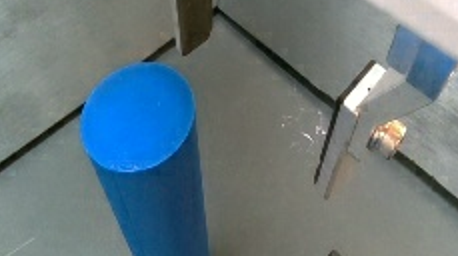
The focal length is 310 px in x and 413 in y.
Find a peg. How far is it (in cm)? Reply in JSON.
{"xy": [157, 195], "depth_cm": 11.9}
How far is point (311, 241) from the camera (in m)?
0.253
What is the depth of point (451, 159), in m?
0.263
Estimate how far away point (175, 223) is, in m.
0.133
